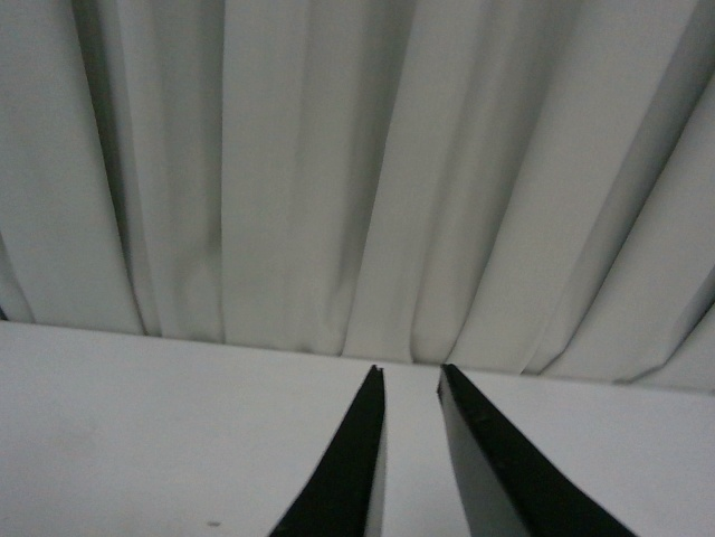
the point at (679, 389) depth from viewpoint: 58.1 centimeters.
the point at (385, 335) depth (from camera): 51.9 centimeters.
nearer item, the point at (547, 283) vs the point at (171, 58): The point at (171, 58).
